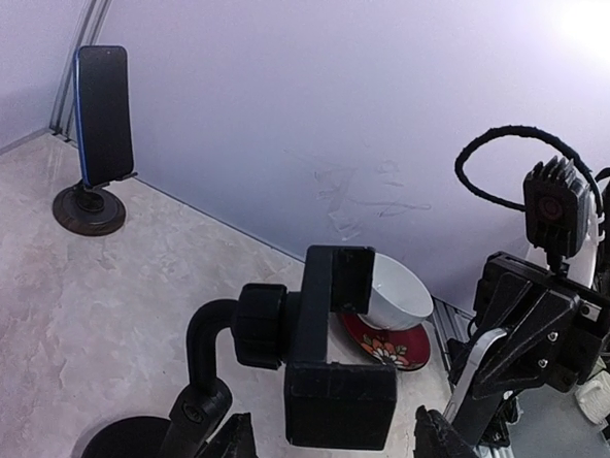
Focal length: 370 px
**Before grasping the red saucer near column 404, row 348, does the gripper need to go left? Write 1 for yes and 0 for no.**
0

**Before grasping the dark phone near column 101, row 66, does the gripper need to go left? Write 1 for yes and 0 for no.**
1

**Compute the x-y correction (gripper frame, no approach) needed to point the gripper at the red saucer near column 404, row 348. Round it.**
10 centimetres to the right, then 25 centimetres down

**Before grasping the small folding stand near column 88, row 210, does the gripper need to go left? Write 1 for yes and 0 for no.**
1

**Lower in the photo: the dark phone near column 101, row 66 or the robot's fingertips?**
the robot's fingertips

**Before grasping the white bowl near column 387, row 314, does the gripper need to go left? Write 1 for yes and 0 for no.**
0

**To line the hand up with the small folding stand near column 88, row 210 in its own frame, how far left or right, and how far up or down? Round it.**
28 centimetres to the left, then 3 centimetres down

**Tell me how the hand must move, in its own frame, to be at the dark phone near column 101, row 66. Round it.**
23 centimetres to the left, then 13 centimetres up, then 27 centimetres forward

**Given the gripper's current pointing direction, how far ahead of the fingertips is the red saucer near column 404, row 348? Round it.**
31 centimetres

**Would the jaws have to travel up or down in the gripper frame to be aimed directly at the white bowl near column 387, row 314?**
down

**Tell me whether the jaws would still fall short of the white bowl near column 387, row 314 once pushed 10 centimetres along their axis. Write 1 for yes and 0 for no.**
1

